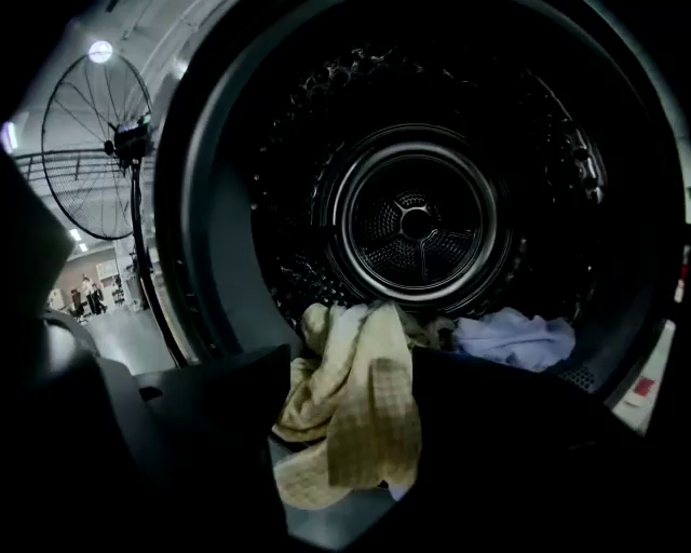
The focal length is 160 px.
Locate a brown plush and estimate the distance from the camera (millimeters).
Not in this picture

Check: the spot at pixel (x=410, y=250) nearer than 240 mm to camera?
No

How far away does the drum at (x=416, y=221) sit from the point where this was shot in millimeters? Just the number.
473

